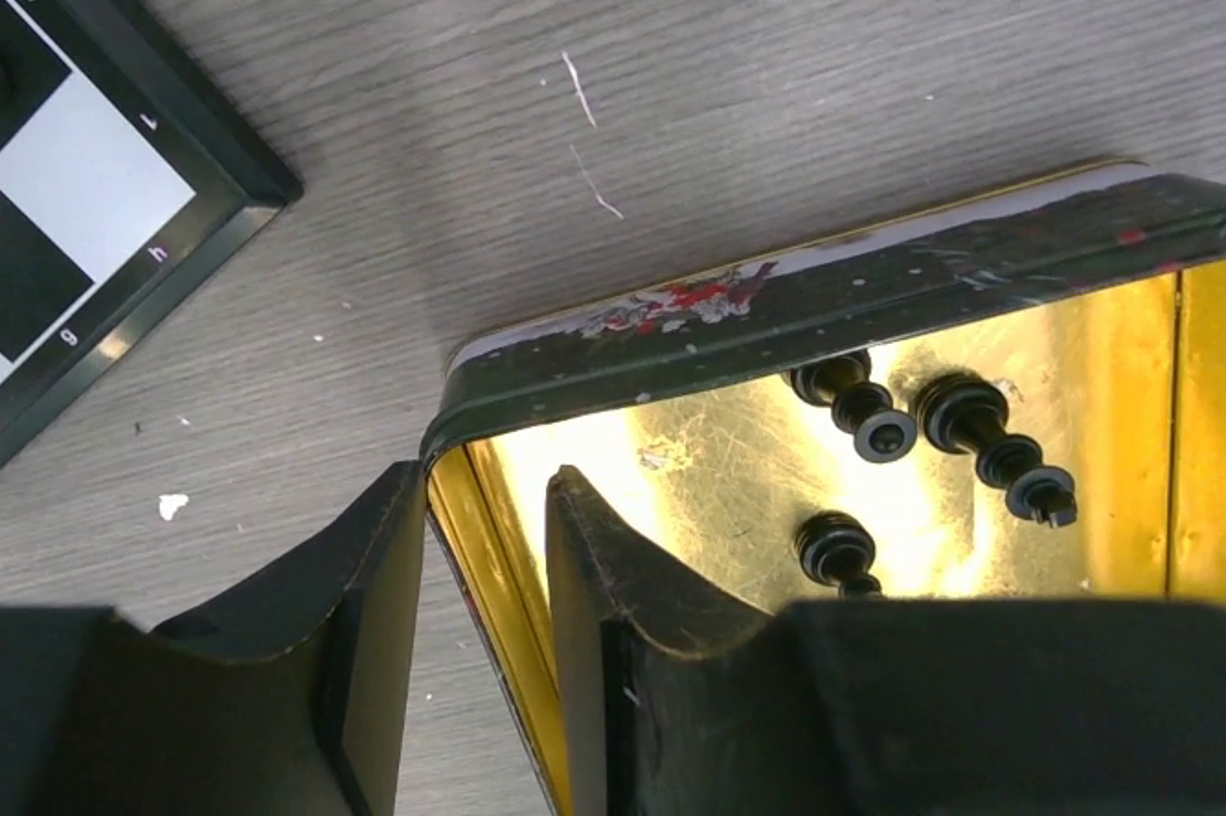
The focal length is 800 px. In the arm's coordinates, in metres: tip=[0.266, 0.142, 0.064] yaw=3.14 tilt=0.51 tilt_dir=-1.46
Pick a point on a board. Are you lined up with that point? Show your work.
Board: at (96, 192)
Where the gripper would land: (496, 378)
Gap right in the picture ≈ -0.084 m
Gap up in the picture ≈ 0.048 m
Picture right, in the arm's axes = (cos(yaw), sin(yaw)) = (cos(3.14), sin(3.14)) = (-1.000, 0.002)
Picture up, in the arm's axes = (-sin(yaw), cos(yaw)) = (-0.002, -1.000)
Move = gap right × picture right + gap up × picture up = -0.084 × (-1.000, 0.002) + 0.048 × (-0.002, -1.000) = (0.084, -0.048) m
Target = tip + move = (0.266, 0.142) + (0.084, -0.048) = (0.350, 0.094) m
Distance to move = √(0.084² + (-0.048)²) = 0.097 m
Lined up (within 0.02 m)? 0.097 ≥ 0.02, so no
